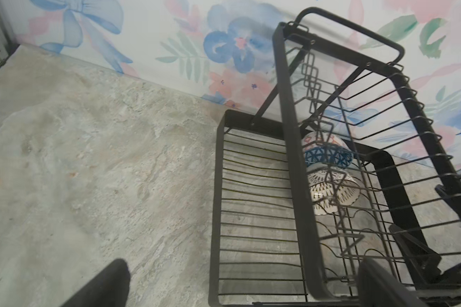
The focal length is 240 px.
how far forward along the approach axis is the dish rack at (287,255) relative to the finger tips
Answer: Roughly 0.214 metres.
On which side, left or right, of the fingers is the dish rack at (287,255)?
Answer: For the dish rack at (287,255), it's right.
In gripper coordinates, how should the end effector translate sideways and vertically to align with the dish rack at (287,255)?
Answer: The gripper should go 0.079 metres to the right and 0.265 metres down.
